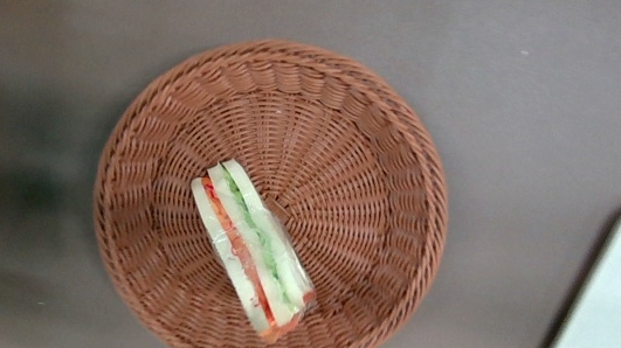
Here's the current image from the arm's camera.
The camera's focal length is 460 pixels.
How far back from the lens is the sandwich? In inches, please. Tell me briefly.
13.7 in.
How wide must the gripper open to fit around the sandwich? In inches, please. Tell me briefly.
Around 2.2 in, I'd say.
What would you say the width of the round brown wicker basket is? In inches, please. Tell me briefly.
I'd put it at 11.4 in.
